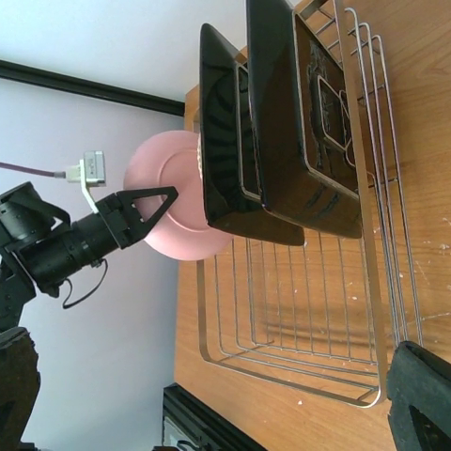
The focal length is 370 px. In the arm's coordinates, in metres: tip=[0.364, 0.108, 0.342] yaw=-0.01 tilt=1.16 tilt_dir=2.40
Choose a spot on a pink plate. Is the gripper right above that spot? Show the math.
Pink plate: pixel (164, 162)
Where the gripper would land: right of the picture
Gap right in the picture ≈ -0.366 m
Gap up in the picture ≈ 0.187 m
Picture right, in the arm's axes = (cos(yaw), sin(yaw)) = (cos(-0.01), sin(-0.01)) = (1.000, -0.010)
Picture up, in the arm's axes = (-sin(yaw), cos(yaw)) = (0.010, 1.000)
Move = gap right × picture right + gap up × picture up = -0.366 × (1.000, -0.010) + 0.187 × (0.010, 1.000) = (-0.364, 0.191) m
Target = tip + move = (0.364, 0.108) + (-0.364, 0.191) = (0.000, 0.299) m
Distance to move = √((-0.364)² + 0.191²) = 0.411 m
Lined up (within 0.02 m)? 0.411 ≥ 0.02, so no
